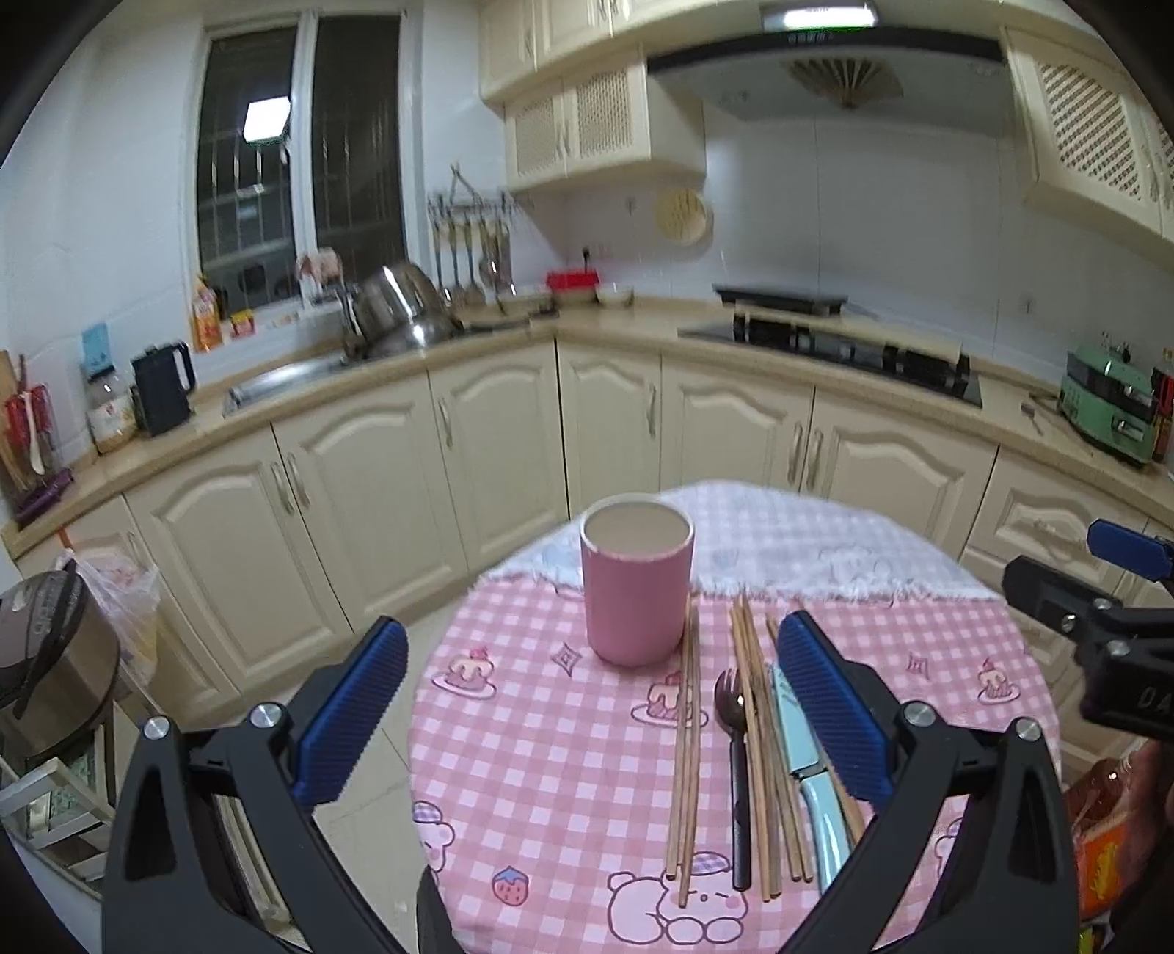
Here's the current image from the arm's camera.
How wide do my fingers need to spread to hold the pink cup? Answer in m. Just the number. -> 0.074
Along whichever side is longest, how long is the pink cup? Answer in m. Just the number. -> 0.134
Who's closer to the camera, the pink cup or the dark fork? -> dark fork
